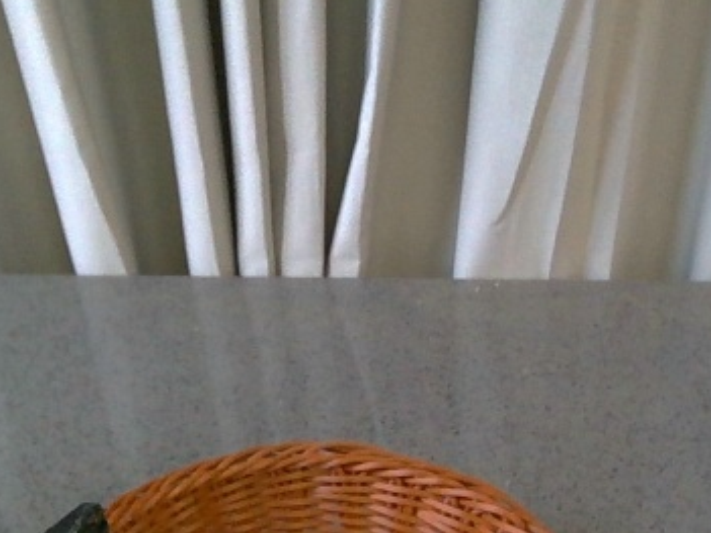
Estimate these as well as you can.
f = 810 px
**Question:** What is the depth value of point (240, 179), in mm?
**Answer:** 607 millimetres

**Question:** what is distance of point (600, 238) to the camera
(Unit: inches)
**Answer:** 23.8 inches

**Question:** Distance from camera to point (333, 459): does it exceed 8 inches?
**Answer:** Yes

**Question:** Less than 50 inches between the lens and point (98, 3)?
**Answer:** Yes

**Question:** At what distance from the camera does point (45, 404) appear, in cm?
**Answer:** 50.6 centimetres

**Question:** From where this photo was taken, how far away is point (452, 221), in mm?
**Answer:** 635 millimetres

